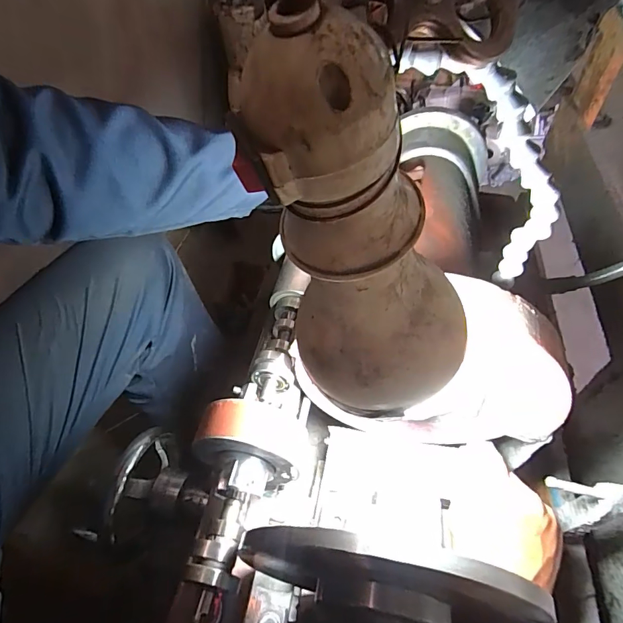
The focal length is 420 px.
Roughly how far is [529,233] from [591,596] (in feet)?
1.185

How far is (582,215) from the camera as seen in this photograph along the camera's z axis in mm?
679

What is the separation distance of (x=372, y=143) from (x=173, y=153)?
0.978 ft

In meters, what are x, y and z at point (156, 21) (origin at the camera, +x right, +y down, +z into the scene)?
(-0.546, -1.024, 1.470)

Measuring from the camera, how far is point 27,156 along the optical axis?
0.990 ft

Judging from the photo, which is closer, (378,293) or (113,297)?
(378,293)

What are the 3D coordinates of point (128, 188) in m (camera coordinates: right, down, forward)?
(-0.151, -0.101, 0.343)

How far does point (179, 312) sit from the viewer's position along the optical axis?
579 millimetres

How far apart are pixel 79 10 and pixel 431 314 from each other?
1588mm

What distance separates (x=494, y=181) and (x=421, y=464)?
14.33 inches

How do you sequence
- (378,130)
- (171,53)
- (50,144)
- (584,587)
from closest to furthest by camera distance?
(378,130), (50,144), (584,587), (171,53)

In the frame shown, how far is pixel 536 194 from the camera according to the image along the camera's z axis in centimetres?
24.1

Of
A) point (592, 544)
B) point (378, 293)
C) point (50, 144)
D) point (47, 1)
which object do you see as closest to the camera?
point (378, 293)

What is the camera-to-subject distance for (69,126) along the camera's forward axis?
12.15 inches

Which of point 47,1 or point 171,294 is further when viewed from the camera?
point 47,1

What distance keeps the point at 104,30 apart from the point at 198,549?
1.685 metres

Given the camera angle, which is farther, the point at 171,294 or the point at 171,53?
the point at 171,53

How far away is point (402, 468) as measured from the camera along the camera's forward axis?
1.264ft

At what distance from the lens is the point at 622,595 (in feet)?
1.401

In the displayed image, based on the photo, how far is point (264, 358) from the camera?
0.352 meters

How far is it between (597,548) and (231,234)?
1.286 meters

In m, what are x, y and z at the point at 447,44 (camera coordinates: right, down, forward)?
(0.035, -0.068, 0.106)

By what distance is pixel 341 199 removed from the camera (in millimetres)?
97
